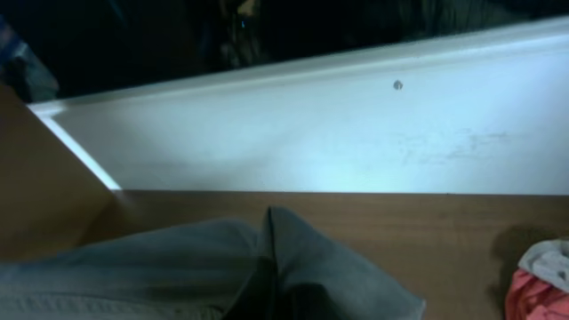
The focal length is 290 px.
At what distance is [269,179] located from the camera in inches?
34.57

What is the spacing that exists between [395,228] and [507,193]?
0.932 ft

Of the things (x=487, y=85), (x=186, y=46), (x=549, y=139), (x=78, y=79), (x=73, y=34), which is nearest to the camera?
(x=487, y=85)

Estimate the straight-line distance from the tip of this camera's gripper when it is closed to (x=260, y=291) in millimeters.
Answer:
31

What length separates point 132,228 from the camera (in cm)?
96.1

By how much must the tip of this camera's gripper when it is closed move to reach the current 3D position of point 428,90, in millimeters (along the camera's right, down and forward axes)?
(289, -171, 471)

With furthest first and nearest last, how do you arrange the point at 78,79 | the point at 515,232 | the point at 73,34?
the point at 78,79 → the point at 73,34 → the point at 515,232

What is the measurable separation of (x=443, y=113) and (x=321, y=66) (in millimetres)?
270

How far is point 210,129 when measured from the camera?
2.599ft

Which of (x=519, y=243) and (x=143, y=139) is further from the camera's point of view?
(x=143, y=139)

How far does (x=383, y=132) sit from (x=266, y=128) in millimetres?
285

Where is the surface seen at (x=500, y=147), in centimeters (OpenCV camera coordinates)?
(47.0, -2.6, 61.3)

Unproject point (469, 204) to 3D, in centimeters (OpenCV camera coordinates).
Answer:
(46.1, 11.2, 70.2)

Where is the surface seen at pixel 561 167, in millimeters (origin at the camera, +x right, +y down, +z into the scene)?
(599, 18, 612)

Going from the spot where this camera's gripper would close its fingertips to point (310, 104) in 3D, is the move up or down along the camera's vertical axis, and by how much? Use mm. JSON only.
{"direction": "up", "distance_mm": 159}

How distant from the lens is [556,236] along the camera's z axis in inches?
23.62

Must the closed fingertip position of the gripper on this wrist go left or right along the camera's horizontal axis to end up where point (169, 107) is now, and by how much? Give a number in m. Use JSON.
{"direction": "left", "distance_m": 0.301}

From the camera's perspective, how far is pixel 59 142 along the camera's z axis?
950mm

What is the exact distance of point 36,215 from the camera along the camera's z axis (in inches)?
34.86

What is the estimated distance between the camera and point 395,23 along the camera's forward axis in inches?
22.51

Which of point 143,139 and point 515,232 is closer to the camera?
point 515,232

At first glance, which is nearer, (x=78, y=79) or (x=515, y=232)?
(x=515, y=232)

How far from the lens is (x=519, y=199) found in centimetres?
67.8

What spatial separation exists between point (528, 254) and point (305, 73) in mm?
546

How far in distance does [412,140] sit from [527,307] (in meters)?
0.360

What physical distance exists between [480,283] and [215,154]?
712 millimetres

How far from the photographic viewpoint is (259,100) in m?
0.683
